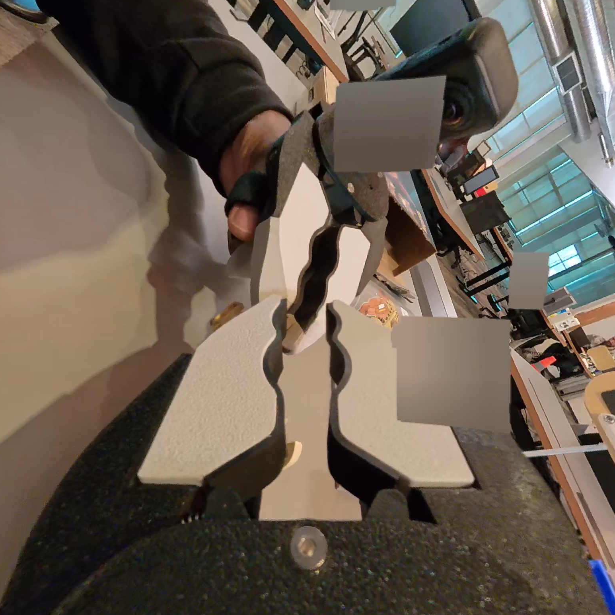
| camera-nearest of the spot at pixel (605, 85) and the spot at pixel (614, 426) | the spot at pixel (614, 426) |
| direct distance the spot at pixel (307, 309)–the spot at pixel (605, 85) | 6807 mm |
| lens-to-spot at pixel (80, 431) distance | 153 mm |
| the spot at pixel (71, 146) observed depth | 231 mm |
